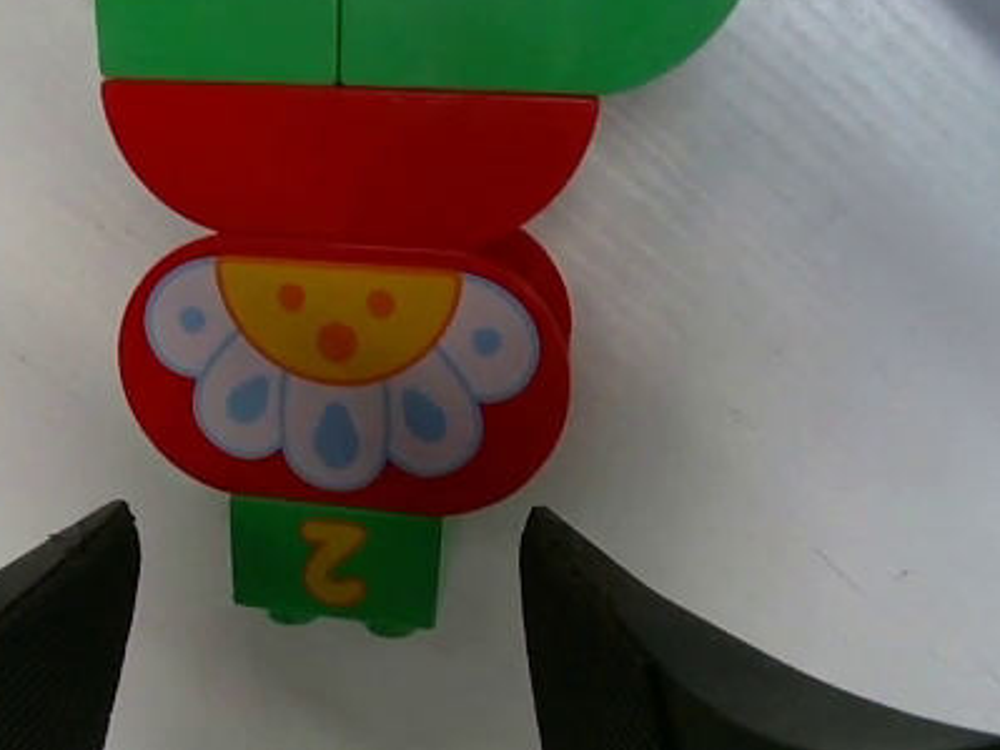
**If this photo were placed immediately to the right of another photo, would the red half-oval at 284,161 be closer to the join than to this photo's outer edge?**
Yes

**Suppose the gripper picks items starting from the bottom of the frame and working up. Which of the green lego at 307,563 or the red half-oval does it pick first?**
The green lego

